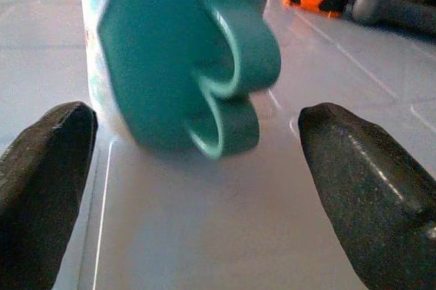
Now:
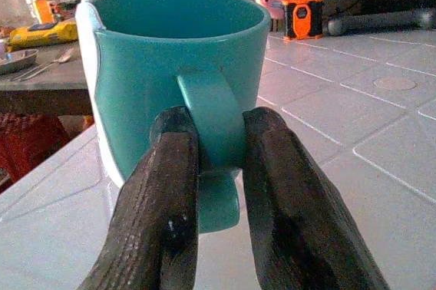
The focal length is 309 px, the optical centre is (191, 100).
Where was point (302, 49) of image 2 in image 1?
[295, 27]
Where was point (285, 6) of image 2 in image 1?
out of view
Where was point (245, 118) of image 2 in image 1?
on the gripper
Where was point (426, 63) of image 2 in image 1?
out of view
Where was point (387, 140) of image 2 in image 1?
out of view
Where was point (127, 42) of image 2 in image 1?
moved
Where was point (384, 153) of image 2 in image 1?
out of view
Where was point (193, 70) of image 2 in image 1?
moved
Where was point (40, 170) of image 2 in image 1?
out of view
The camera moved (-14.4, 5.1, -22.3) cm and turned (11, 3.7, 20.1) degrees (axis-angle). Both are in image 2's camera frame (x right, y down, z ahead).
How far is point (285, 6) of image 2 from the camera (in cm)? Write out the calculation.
Same point in image 1: out of view, so can't triangulate
Depth ≈ 63.9 cm
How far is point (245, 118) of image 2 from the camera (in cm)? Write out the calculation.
Same point in image 1: it moves with the camera, so can't triangulate
Depth ≈ 9.0 cm
